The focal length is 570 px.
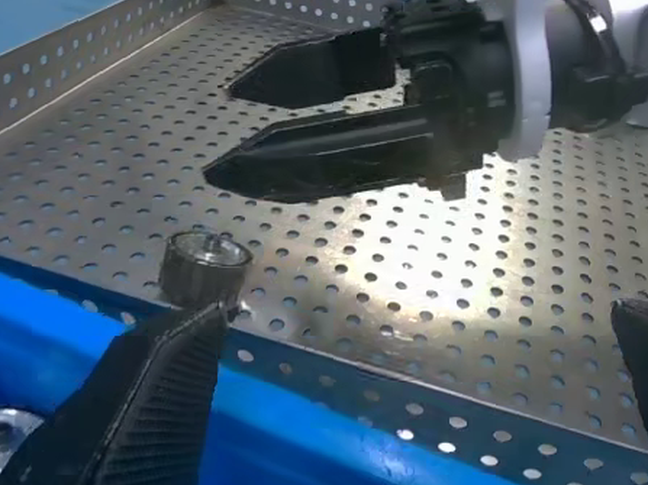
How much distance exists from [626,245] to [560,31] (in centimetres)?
16.9

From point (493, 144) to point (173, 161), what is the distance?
0.665 ft

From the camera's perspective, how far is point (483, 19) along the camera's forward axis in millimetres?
193

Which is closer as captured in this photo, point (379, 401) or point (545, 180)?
point (379, 401)

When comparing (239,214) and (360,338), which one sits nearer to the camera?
(360,338)

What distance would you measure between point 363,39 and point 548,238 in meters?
0.154

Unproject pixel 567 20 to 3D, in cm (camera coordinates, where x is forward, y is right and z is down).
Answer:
(19.6, 8.5, -7.7)

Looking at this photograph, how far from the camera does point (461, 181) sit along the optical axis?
0.212m

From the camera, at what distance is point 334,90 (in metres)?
0.261

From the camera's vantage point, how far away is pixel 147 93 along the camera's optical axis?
15.85 inches

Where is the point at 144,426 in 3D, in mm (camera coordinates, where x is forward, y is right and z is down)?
(70, -22, 23)

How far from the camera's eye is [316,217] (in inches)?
12.05

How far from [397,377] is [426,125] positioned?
0.275 ft

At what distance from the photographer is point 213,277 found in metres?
0.240

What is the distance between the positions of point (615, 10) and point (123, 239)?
8.99 inches

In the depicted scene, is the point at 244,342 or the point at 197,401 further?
the point at 244,342

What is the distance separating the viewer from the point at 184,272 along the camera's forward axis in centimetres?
24.1

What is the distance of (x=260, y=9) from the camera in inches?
22.06

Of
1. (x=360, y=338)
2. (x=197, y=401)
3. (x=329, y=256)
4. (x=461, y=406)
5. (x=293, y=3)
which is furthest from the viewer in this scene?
(x=293, y=3)

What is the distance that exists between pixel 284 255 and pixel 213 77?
0.206m

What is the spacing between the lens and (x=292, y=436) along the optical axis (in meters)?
0.134

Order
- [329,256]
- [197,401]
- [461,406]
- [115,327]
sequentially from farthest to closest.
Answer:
[329,256]
[461,406]
[115,327]
[197,401]

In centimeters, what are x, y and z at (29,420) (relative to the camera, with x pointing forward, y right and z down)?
(16.7, -8.6, 5.2)
